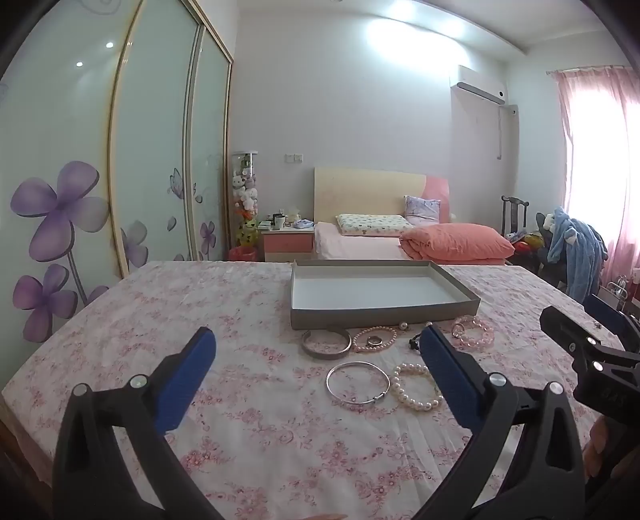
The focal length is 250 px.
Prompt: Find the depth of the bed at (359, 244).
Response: 1.80 meters

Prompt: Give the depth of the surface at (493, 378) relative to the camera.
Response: 0.06 meters

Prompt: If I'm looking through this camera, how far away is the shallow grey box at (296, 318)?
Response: 0.34 meters

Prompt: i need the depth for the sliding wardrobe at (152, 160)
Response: 1.02 meters

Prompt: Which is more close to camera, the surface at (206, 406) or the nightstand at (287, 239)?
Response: the surface at (206, 406)

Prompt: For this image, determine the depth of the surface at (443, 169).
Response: 2.38 meters

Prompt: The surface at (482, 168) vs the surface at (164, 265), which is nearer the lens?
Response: the surface at (164, 265)

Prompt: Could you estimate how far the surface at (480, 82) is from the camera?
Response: 1.92 meters

